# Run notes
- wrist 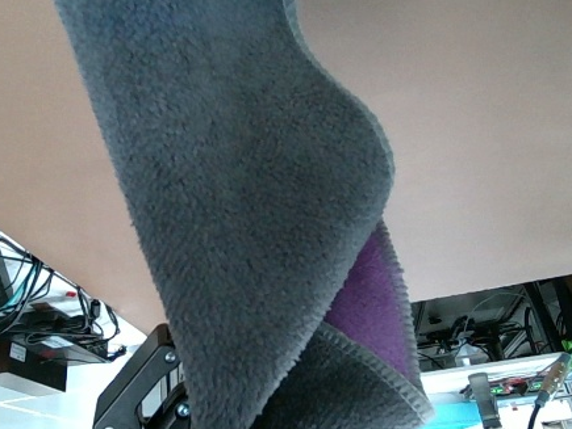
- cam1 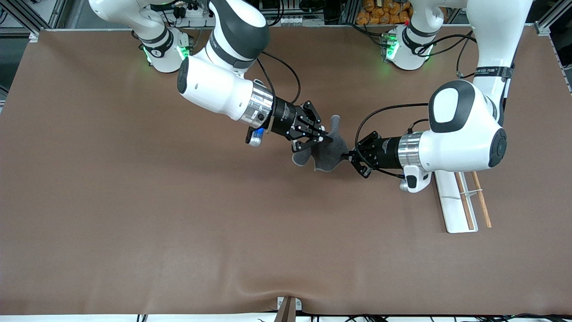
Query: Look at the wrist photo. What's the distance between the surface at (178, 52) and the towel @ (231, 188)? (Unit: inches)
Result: 2.4 in
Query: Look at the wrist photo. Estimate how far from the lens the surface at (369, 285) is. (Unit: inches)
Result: 7.1 in, roughly.
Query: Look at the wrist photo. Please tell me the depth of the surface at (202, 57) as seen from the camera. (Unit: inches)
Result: Maybe 7.9 in.
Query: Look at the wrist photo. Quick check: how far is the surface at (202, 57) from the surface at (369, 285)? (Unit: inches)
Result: Roughly 4.3 in in a straight line.
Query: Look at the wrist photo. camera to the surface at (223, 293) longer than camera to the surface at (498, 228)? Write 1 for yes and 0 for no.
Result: 0
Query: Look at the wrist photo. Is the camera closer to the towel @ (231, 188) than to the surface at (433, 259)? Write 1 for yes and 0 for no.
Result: 1
